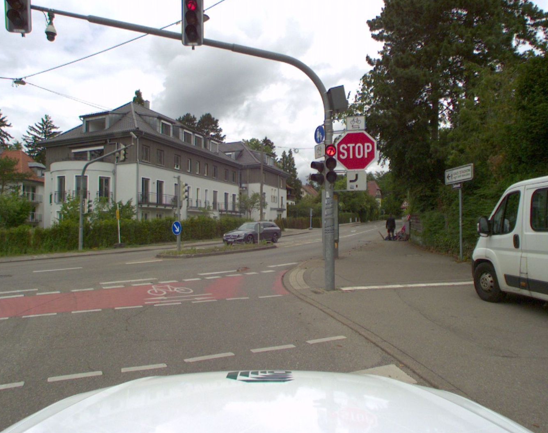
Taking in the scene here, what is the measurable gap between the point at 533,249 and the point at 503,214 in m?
0.99

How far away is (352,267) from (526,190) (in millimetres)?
6682

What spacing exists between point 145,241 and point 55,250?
629 cm

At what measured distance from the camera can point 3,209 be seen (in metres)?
32.9

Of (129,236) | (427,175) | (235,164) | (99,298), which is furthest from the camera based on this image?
(235,164)

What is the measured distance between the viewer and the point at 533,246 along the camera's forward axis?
6.23m

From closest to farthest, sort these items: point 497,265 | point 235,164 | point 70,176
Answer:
point 497,265 < point 70,176 < point 235,164

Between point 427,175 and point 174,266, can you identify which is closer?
point 174,266

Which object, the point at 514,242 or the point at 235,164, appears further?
the point at 235,164

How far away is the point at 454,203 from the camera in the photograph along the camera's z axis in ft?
48.8

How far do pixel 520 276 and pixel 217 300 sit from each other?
5179 mm

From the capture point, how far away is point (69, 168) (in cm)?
3413

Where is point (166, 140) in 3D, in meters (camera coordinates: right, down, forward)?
(-10.69, -7.31, 38.48)

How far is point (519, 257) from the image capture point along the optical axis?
21.5ft

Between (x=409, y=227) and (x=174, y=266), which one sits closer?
(x=174, y=266)

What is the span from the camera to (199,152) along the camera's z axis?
4403cm

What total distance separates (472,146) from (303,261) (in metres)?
6.71

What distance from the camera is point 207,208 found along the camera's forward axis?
46.6 metres

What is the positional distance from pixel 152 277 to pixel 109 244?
17.9m

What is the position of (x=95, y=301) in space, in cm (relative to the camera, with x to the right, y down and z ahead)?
(-348, 162, 748)

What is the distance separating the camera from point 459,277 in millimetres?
10475

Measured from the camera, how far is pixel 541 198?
239 inches

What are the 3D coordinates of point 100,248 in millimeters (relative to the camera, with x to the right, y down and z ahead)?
(-11606, 2075, 25726)
